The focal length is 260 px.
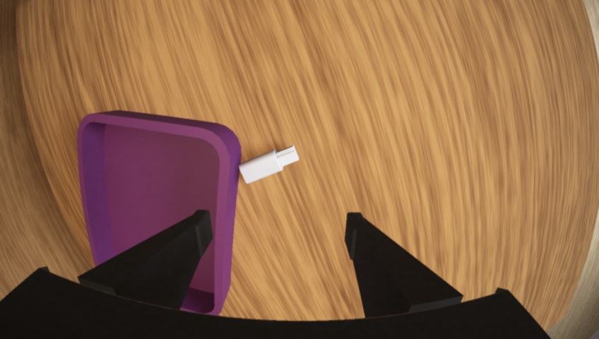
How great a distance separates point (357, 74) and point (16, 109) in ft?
2.147

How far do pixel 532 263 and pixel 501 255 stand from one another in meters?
0.089

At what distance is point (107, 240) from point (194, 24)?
245 mm

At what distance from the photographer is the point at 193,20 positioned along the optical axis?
18.3 centimetres

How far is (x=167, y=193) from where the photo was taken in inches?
8.74

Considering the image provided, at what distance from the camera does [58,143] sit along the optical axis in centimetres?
21.3

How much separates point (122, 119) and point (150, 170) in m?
0.061

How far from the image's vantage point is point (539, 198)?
222mm

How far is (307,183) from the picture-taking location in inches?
8.66

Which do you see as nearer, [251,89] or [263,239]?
[251,89]

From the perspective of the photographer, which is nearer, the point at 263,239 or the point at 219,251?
the point at 219,251

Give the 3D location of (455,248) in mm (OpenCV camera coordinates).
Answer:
(171, 86, 238)

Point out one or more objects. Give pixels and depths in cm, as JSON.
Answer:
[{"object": "tray", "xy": [160, 189], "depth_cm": 22.1}, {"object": "plug", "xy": [267, 164], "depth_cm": 20.2}]

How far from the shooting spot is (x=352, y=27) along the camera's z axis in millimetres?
185

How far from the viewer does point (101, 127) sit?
0.651ft

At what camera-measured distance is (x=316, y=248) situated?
9.33 inches

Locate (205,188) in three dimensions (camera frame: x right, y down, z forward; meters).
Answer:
(-0.084, 0.017, 0.220)
